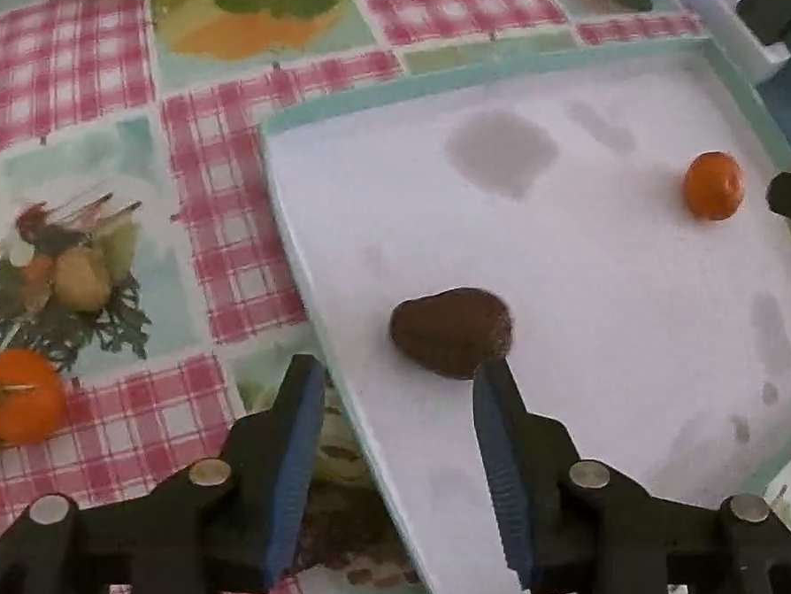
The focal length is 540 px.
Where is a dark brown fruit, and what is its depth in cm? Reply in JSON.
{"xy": [452, 331], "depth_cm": 19.0}
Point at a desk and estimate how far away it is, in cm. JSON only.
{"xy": [48, 65], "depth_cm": 24.2}
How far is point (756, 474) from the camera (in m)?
0.20
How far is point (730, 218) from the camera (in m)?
0.27
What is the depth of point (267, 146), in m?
0.21
